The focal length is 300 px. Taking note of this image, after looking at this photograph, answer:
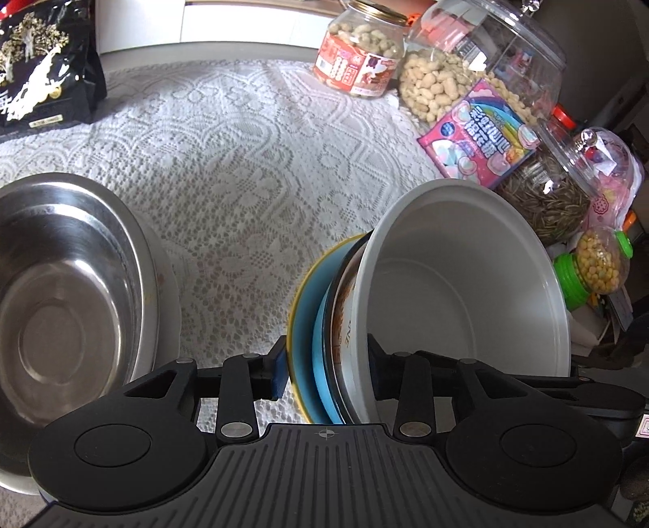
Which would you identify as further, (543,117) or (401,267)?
(543,117)

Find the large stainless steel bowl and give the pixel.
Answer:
[60, 292]

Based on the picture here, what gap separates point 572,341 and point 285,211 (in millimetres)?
404

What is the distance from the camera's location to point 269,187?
26.4 cm

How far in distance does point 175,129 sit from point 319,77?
0.785 feet

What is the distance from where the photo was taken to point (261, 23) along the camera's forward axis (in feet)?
3.755

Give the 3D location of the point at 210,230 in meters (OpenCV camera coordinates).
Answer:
(-0.091, -0.030, 0.227)

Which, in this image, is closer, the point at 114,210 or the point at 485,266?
the point at 114,210

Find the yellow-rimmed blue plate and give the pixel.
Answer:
[302, 325]

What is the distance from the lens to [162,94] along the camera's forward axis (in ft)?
0.936

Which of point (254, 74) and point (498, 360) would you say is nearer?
point (498, 360)

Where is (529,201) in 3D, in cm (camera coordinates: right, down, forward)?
(24.4, -8.0, 29.7)

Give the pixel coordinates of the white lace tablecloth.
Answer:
(243, 162)

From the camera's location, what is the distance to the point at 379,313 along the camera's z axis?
0.517ft

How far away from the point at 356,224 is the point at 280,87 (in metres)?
0.235

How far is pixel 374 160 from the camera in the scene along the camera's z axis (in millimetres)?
333

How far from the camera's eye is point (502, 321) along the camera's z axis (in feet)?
0.528

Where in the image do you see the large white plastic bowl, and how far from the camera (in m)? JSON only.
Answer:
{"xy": [466, 292], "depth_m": 0.176}

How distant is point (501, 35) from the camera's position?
0.284 m

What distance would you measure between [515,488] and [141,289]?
0.148 m

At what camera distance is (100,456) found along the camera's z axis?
41 millimetres
